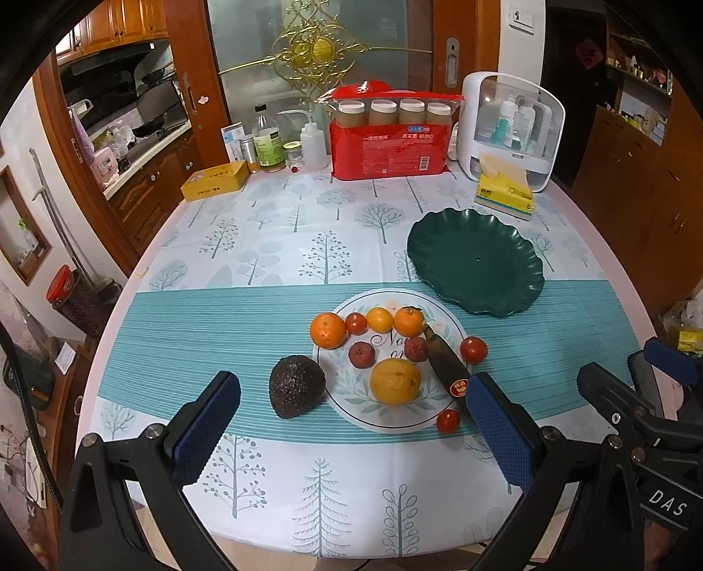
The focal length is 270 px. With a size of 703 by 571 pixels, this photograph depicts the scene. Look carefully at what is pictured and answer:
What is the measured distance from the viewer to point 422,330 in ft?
1.083

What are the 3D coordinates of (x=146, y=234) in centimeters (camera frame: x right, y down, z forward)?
(-117.7, -36.4, 121.2)

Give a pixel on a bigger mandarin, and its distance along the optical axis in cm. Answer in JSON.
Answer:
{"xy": [327, 330], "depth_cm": 31.9}

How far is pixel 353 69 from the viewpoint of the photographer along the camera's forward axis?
536 mm

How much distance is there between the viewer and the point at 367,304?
0.379m

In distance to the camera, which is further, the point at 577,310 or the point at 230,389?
the point at 577,310

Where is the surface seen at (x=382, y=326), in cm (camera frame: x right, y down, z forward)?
(4.1, 3.6, 33.3)

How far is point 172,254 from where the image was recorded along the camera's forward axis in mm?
486

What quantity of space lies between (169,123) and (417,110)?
2.070 metres

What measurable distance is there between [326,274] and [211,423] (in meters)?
0.346

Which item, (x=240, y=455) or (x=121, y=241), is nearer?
(x=240, y=455)

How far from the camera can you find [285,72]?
0.537m

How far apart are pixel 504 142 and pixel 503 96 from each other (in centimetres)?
14.2

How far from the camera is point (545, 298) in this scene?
14.28 inches

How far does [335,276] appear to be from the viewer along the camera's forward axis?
0.415 meters

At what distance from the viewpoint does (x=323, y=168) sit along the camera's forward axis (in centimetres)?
65.3

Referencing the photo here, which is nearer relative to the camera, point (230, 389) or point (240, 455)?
point (230, 389)

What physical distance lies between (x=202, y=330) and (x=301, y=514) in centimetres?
29.1
